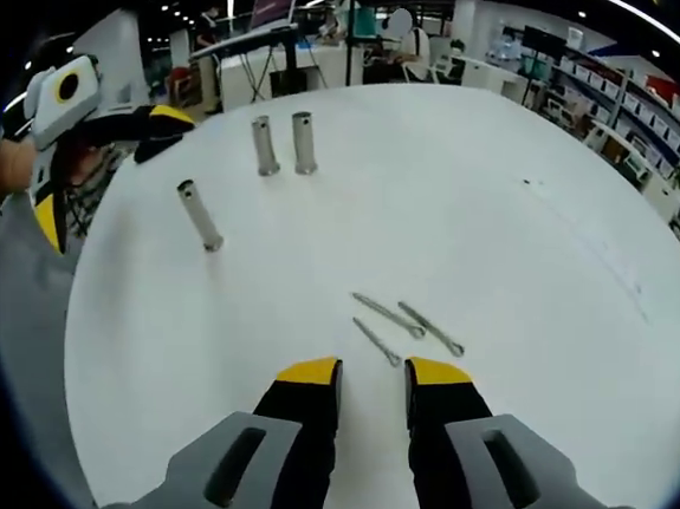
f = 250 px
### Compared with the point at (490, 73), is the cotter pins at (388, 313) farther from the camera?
no

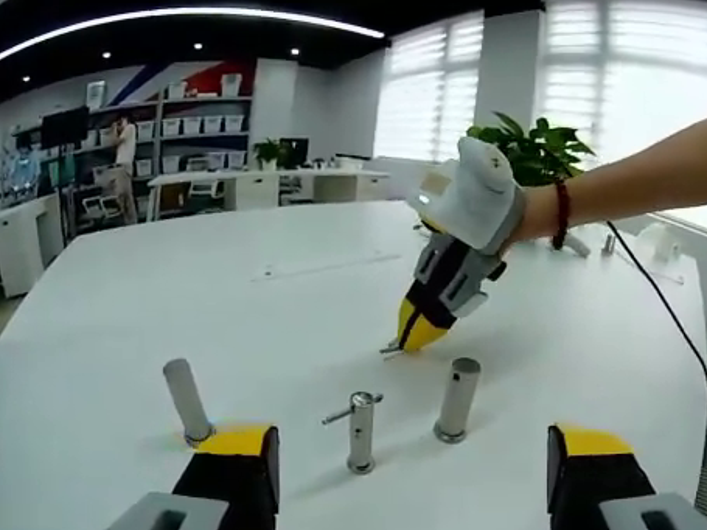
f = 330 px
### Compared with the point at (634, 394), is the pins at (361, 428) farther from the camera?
no

